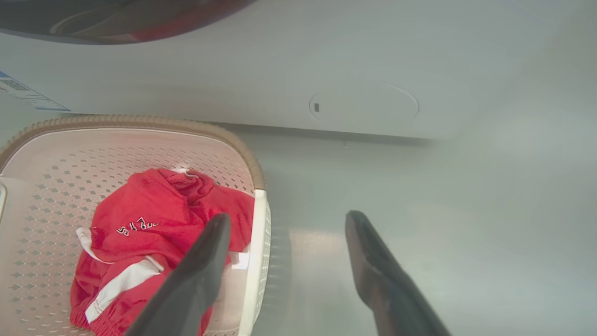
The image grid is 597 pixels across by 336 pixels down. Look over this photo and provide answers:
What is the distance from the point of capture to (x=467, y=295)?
28.6 centimetres

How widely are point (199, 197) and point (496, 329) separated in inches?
12.95

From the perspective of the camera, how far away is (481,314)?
10.82 inches

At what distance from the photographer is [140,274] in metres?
0.233

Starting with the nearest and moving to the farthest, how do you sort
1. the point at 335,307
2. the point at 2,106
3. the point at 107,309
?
the point at 107,309 < the point at 335,307 < the point at 2,106

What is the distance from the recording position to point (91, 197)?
320 millimetres

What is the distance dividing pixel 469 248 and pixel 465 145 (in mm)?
113

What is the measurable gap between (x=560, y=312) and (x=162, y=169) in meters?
0.420

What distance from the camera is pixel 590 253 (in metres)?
0.257

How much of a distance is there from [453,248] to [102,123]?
0.372m

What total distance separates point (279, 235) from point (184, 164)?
0.137m

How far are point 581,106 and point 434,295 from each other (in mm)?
244

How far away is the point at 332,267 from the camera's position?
0.319 m

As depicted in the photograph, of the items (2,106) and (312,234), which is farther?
(2,106)

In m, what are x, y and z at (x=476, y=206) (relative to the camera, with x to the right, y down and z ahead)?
(0.190, 0.041, 0.310)

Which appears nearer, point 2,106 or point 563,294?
point 563,294

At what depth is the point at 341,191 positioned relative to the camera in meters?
0.343

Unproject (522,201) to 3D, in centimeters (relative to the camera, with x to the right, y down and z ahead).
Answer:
(22.7, 3.4, 29.3)

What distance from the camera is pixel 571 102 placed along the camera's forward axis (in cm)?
30.2

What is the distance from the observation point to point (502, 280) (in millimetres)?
278

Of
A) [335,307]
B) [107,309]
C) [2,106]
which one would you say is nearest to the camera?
[107,309]

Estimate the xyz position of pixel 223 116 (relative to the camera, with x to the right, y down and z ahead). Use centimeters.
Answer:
(-8.2, -5.6, 31.5)
